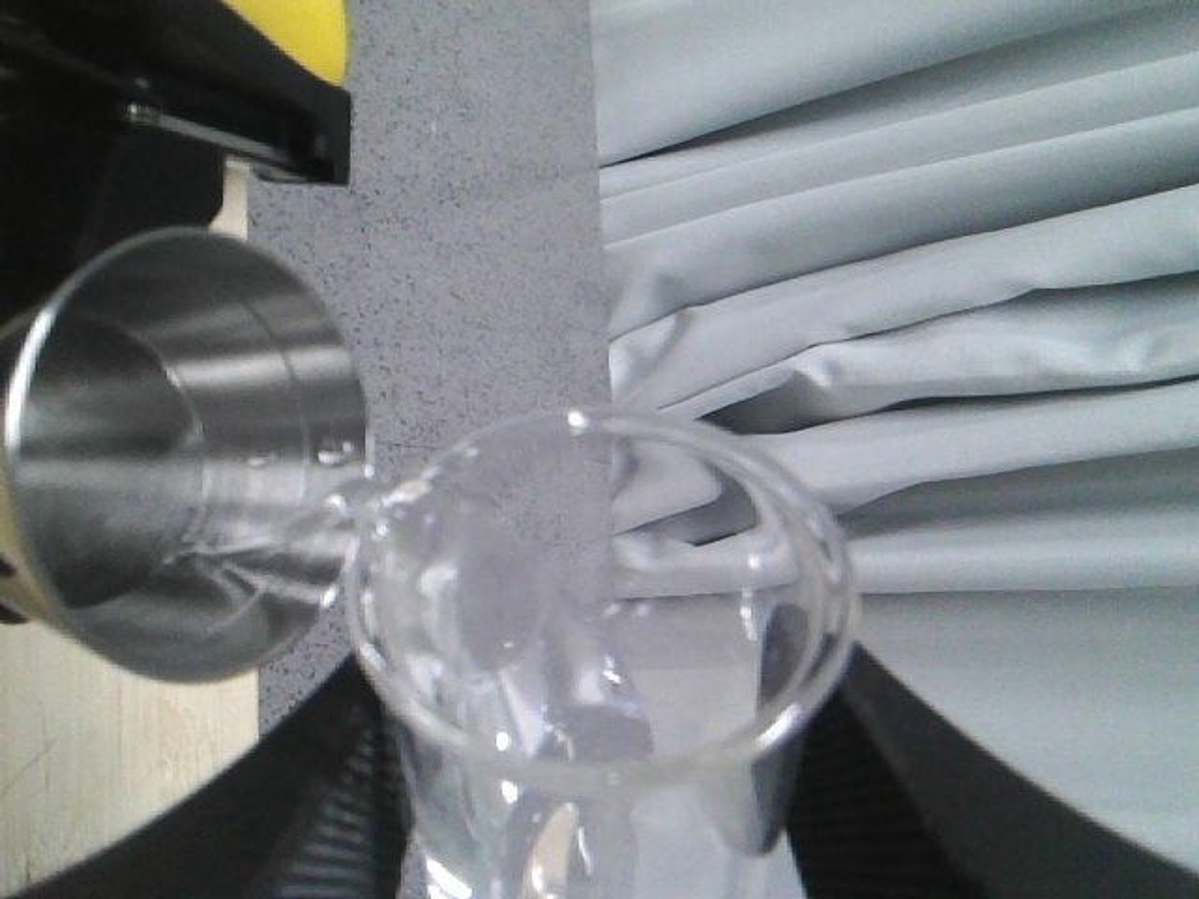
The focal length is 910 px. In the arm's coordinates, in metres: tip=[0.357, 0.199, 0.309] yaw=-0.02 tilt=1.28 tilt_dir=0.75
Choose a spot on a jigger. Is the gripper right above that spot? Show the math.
Jigger: pixel (184, 407)
Going straight down, the gripper lands at: (555, 683)
Offset right in the picture ≈ -0.033 m
Offset up in the picture ≈ 0.033 m
Picture right, in the arm's axes = (cos(yaw), sin(yaw)) = (cos(-0.02), sin(-0.02)) = (1.000, -0.020)
Picture up, in the arm's axes = (-sin(yaw), cos(yaw)) = (0.020, 1.000)
Move = offset right · picture right + offset up · picture up = -0.033 · (1.000, -0.020) + 0.033 · (0.020, 1.000) = (-0.032, 0.034) m
Goal = tip + move = (0.357, 0.199) + (-0.032, 0.034) = (0.325, 0.233) m
Length of the move = √((-0.032)² + 0.034²) = 0.047 m
Lined up (within 0.02 m)? 0.047 ≥ 0.02, so no
